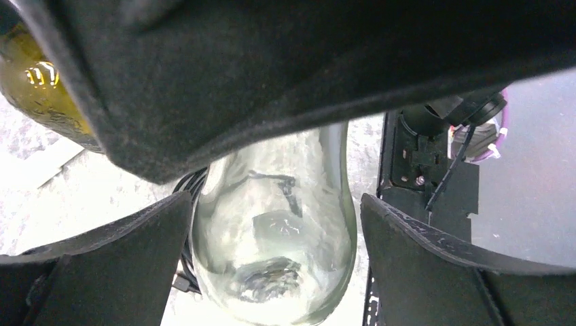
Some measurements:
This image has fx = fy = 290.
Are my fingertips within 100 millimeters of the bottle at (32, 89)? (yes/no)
no
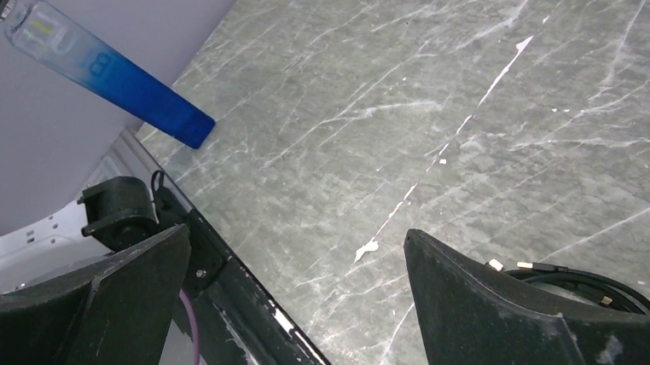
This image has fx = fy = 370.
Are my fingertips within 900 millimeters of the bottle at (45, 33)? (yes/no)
yes
